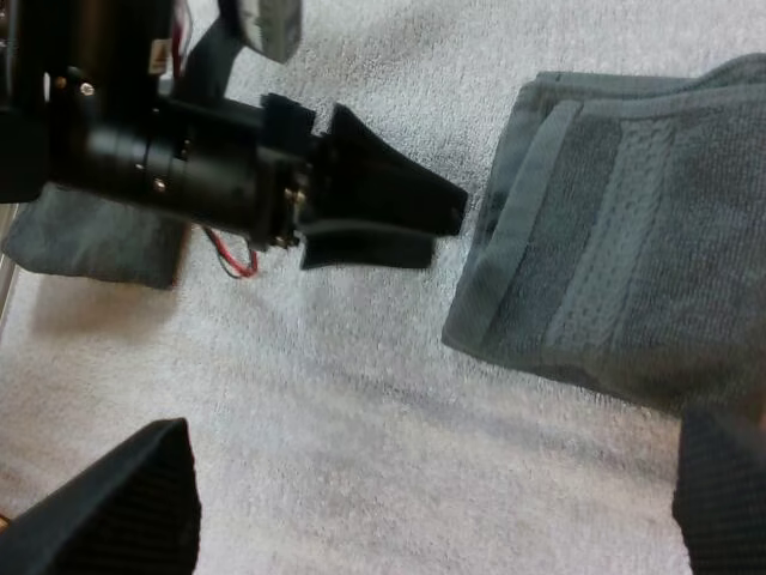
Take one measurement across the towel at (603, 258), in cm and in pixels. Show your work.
Actual size ≈ 16.4 cm
Edges: (603, 74), (603, 393)
Size in the image = 393 - 74 = 319 px
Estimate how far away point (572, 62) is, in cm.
40.1
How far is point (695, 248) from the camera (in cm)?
30.6
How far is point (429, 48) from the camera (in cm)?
45.8
